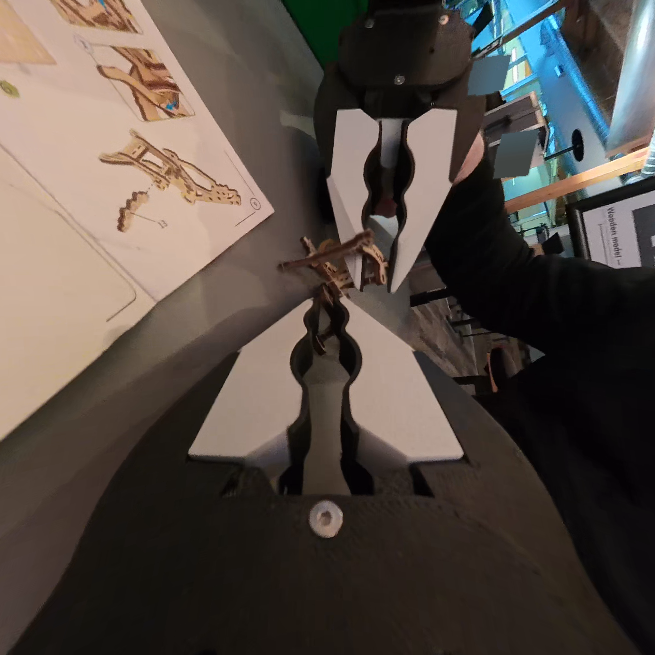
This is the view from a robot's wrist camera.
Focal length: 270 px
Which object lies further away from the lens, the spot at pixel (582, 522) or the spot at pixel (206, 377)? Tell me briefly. The more distant is the spot at pixel (582, 522).
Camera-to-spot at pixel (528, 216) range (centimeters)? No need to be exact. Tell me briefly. Depth: 459 centimetres.
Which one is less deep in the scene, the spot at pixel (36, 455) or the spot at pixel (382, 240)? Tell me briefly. the spot at pixel (36, 455)
